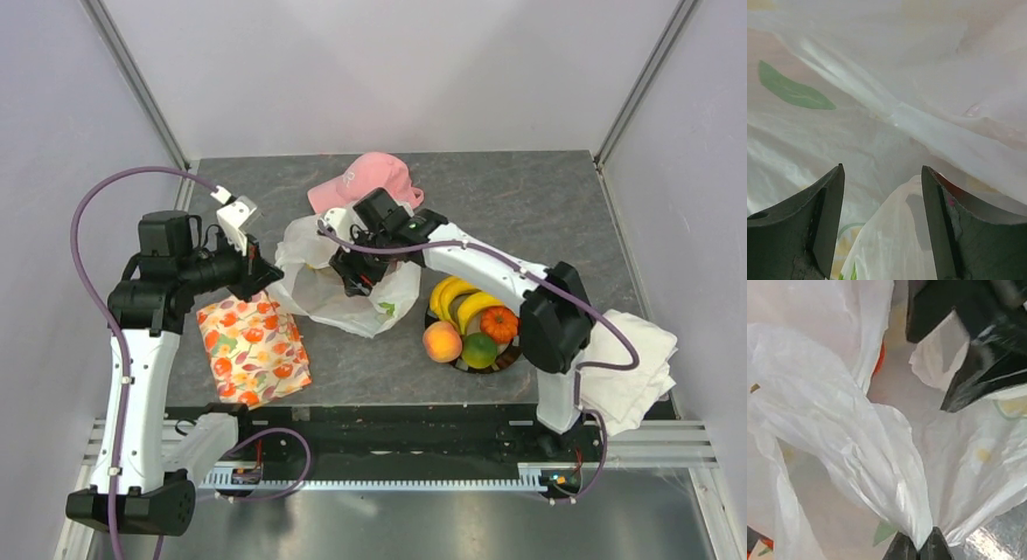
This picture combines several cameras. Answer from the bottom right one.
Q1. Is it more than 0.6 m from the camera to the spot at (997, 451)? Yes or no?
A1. no

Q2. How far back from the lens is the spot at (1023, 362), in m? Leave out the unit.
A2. 0.266

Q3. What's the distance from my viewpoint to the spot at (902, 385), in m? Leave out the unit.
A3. 0.423

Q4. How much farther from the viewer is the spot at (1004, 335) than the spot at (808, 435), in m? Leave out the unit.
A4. 0.044

